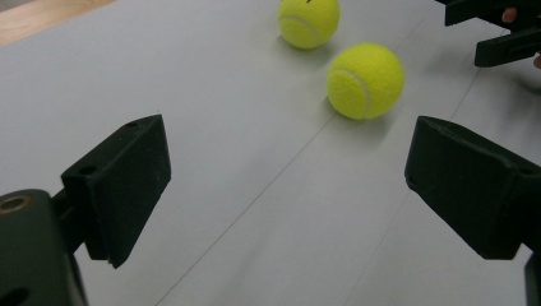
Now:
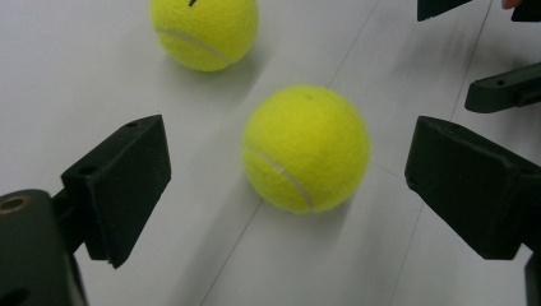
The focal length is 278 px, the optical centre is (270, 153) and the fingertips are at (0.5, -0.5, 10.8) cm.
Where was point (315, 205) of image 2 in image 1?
[370, 102]
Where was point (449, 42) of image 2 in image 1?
[466, 59]
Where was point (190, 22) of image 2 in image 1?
[305, 11]
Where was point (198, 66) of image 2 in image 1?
[299, 43]
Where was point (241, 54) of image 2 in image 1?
[328, 37]
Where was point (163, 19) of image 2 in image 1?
[290, 9]
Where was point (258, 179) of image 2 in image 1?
[337, 85]
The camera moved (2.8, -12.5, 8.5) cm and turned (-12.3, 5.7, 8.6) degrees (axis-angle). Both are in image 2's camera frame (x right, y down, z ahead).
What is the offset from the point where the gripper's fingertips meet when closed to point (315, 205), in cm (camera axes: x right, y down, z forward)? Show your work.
In image 1: (370, 102)
Lens distortion: small
Corrected for the turn = (370, 102) rotated by (12.3, -5.7, -8.6) degrees = (332, 26)
Disparity in y = 26 - 205 = -179 px
Pixels from centre = 26 - 153 = -127 px
Depth = (focal length × move down - pixels from centre × move ahead) / disparity = (278 × (-12.5) - (-127) × 8.5) / (-179) = (-3475 - (-1079.5)) / (-179) = -2395.5 / (-179) = 13.4 cm
Right of the camera = (x - centre x) × depth / focal length = (315 - 270) × 13.4 / 278 = 2.2 cm
Down from the camera = (y - centre y) × depth / focal length = (205 - 153) × 13.4 / 278 = 2.5 cm
From the fingertips = (right, down, depth) - fingertips = (2.2, 2.5, 13.4) - (0.5, -0.5, 10.8) = (1.7, 3.0, 2.6) cm
Between the fingers? no
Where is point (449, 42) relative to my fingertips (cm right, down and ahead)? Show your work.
In image 1: (466, 59)
Lens distortion: small
Corrected for the turn = (466, 59) rotated by (12.3, -5.7, -8.6) degrees = (425, -34)
Disparity in y = -34 - 42 = -76 px
Pixels from centre = -34 - 153 = -187 px
Depth = (focal length × move down - pixels from centre × move ahead) / disparity = (278 × (-12.5) - (-187) × 8.5) / (-76) = (-3475 - (-1589.5)) / (-76) = -1885.5 / (-76) = 24.8 cm
Right of the camera ≈ 16.2 cm
Down from the camera ≈ -10.0 cm
From the fingertips = (right, down, depth) - fingertips = (16.2, -10.0, 24.8) - (0.5, -0.5, 10.8) = (15.7, -9.5, 14.0) cm
Between the fingers? no
